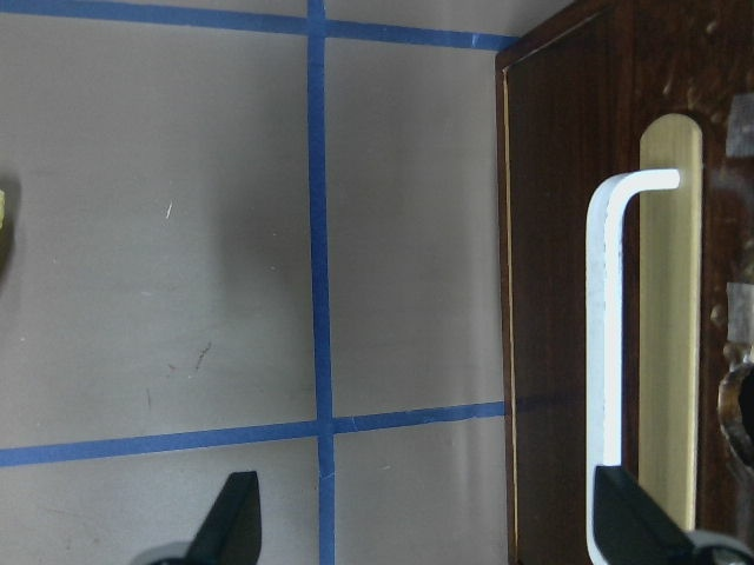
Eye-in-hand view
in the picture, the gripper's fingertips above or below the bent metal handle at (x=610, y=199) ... below
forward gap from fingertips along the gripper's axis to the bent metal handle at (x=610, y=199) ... 2 in
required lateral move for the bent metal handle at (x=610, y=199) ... right
